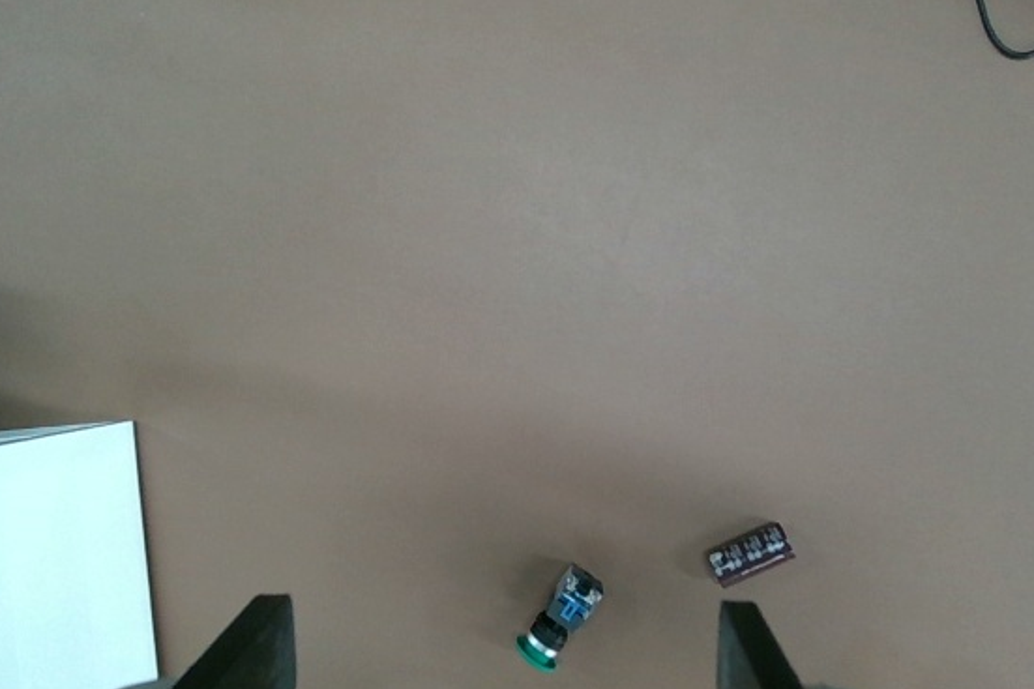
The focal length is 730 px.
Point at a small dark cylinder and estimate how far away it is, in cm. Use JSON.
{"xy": [748, 555], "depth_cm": 55.7}
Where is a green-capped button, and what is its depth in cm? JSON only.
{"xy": [561, 615], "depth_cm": 56.0}
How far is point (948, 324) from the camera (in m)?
0.555
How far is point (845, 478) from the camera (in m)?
0.569
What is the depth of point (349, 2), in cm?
57.8
